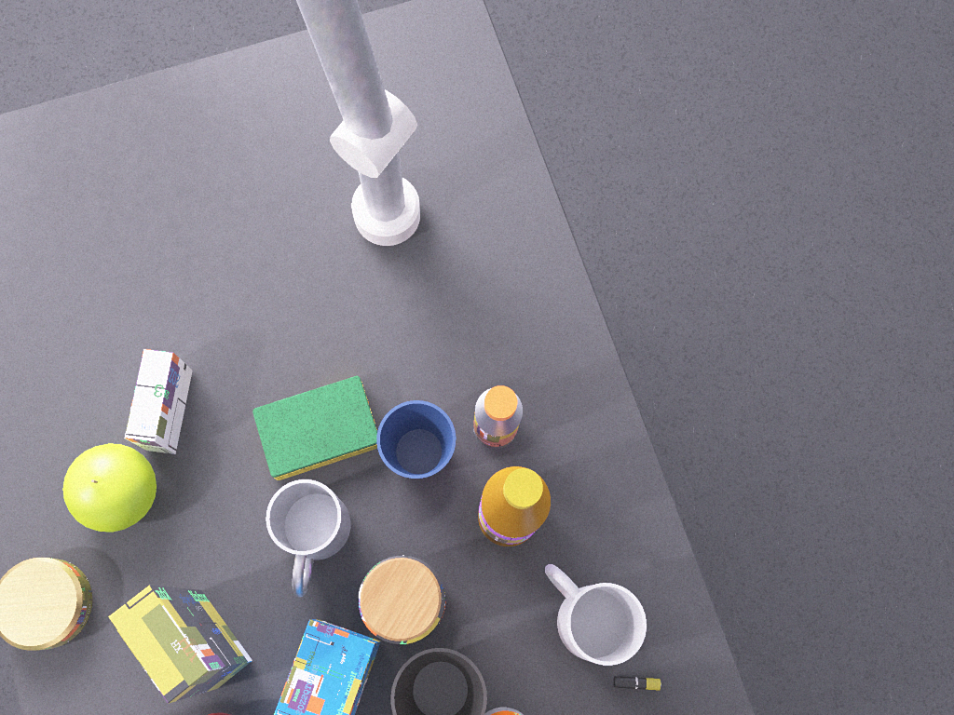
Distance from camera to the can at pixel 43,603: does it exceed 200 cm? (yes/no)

No.

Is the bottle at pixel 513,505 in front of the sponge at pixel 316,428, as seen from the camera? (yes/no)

Yes.

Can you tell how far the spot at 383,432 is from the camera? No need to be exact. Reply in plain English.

The spot at 383,432 is at a depth of 95 cm.

